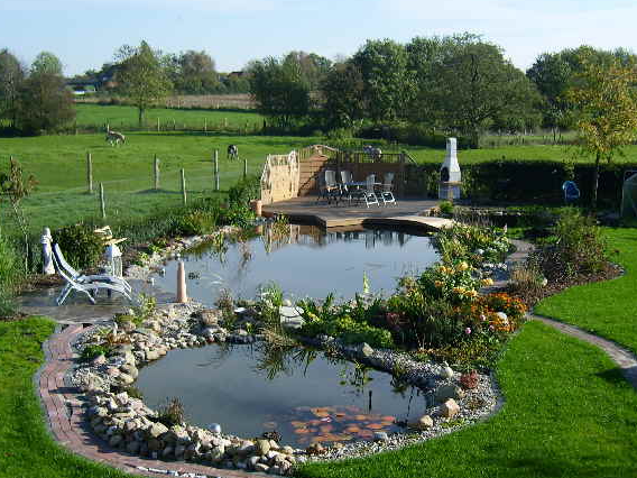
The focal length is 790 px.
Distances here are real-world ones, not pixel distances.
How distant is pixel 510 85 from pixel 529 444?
36371 millimetres

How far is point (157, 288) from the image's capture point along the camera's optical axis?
13483 millimetres

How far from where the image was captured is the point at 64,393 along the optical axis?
8.57m

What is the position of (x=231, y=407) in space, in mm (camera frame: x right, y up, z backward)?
(-956, -1859, -8626)

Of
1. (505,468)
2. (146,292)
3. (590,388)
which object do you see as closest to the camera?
(505,468)

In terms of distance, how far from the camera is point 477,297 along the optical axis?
434 inches

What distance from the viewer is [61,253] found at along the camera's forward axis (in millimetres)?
13718

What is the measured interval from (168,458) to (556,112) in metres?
45.2

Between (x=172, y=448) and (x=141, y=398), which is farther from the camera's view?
(x=141, y=398)

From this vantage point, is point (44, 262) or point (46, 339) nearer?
point (46, 339)

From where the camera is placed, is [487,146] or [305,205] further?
[487,146]

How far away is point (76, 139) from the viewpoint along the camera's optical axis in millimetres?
39954

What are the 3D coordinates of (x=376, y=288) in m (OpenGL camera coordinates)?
(1.02, -0.88, -13.77)

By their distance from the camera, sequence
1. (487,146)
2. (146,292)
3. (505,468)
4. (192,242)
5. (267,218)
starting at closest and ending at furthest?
(505,468) < (146,292) < (192,242) < (267,218) < (487,146)

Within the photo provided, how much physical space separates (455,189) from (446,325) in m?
15.4

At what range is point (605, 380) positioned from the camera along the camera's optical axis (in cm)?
871

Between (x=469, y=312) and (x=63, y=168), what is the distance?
22.9 meters

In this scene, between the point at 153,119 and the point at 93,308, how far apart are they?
4390 centimetres

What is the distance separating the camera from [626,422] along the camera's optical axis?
296 inches

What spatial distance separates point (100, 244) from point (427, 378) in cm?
791

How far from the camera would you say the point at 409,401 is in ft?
29.3

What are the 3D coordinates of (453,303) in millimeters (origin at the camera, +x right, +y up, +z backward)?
(1898, -905, -10958)

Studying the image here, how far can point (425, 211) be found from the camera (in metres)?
22.4
